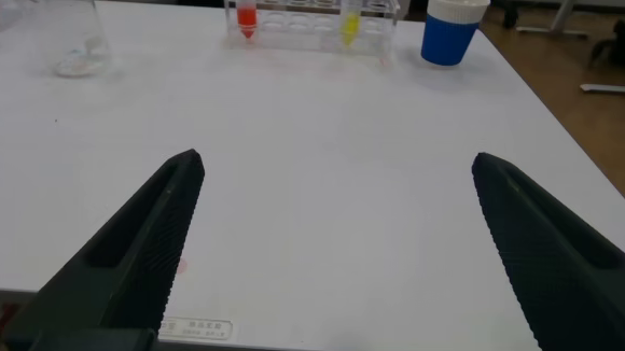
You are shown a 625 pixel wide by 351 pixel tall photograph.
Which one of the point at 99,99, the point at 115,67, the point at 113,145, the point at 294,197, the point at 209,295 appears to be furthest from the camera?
the point at 115,67

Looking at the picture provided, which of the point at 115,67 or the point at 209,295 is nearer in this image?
the point at 209,295

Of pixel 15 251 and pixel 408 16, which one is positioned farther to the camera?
pixel 408 16

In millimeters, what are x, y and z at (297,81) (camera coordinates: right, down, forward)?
(-19, -122, 455)

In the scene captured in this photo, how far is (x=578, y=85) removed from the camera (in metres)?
2.058

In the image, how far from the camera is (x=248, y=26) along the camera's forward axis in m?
0.502

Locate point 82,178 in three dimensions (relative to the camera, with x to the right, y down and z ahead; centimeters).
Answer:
(-20.4, 0.2, 30.7)

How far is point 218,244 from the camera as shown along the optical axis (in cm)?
26.4

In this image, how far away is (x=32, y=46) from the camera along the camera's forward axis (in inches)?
19.19

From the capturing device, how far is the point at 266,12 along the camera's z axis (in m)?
0.592

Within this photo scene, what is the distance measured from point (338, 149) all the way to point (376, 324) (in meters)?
0.180

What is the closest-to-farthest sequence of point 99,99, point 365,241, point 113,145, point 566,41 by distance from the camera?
point 365,241, point 113,145, point 99,99, point 566,41

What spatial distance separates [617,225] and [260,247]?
30.6 centimetres

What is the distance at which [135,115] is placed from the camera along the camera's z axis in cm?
38.0

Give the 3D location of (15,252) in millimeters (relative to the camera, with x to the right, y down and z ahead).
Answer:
(-214, 56, 249)

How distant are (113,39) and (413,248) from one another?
20.37 inches

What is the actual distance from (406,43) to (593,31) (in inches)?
124.94

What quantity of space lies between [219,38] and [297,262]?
1.370ft

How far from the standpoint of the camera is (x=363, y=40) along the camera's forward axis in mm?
518

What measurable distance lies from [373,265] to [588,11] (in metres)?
4.085

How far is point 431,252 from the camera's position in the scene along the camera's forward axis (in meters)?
0.270

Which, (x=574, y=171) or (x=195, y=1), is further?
(x=195, y=1)

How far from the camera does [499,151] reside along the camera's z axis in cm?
36.8
